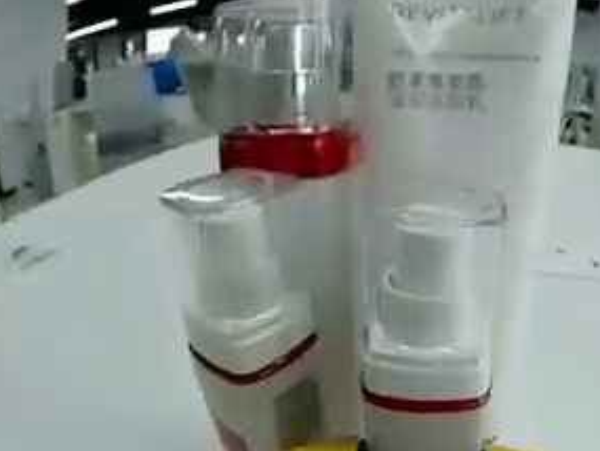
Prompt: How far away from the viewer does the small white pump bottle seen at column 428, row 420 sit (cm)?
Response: 8.6 cm

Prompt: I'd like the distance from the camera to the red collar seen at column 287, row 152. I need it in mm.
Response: 109 mm

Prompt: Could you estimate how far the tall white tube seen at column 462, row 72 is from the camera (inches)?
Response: 3.4 in

